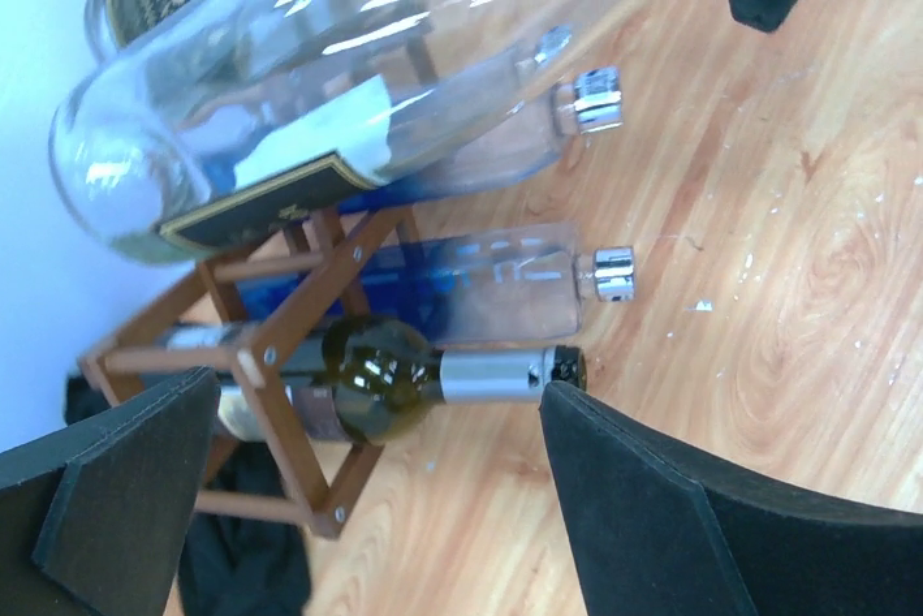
The wine rack at pixel [315, 507] would end up on which side, left or right, if the picture were turned through 180°? Answer: right
Would a person facing the camera need to reach to their right to get the black cloth at pixel [242, 559]? Answer: yes
With x increasing rightward, is the step dx from the image centre to the black cloth at pixel [242, 559] positive? Answer: no
If an object sitting exactly at the photo's centre swapped places with the wine rack at pixel [315, 507], which way would that object move, right or left? Answer: left
